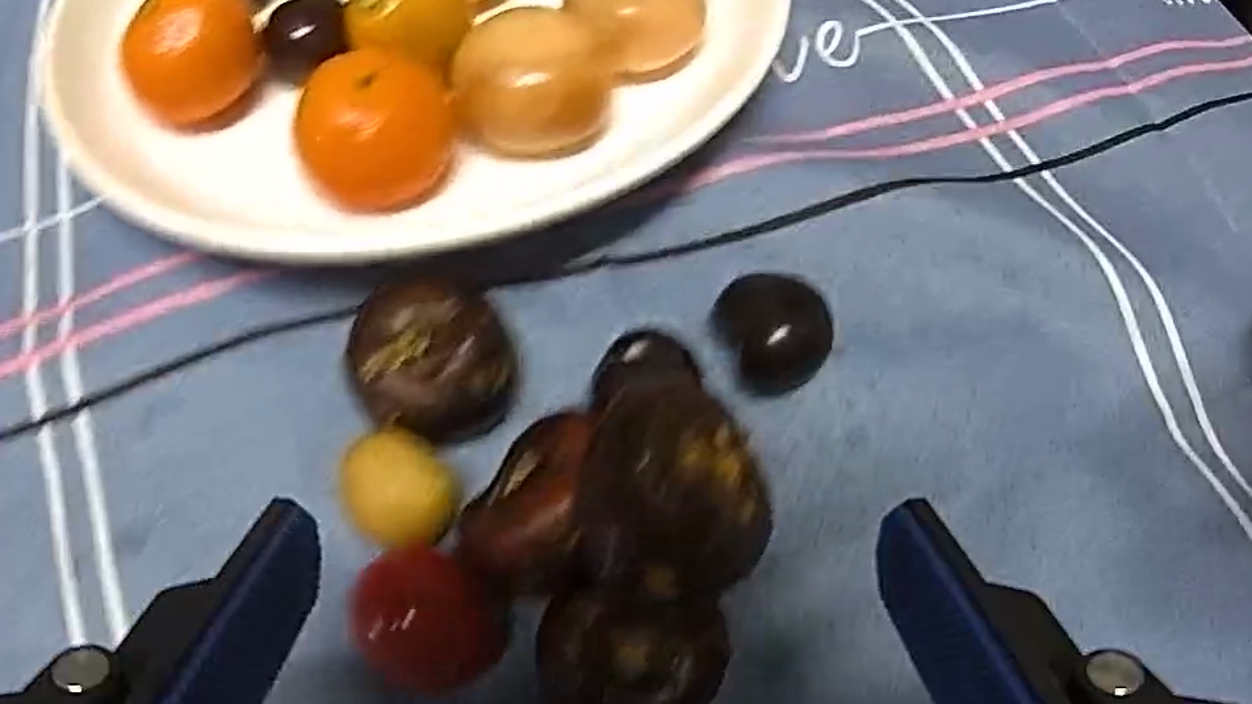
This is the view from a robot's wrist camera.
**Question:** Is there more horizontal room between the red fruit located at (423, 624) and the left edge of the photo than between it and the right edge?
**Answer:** No

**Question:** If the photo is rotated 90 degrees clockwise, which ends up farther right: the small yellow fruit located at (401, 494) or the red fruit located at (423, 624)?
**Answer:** The small yellow fruit

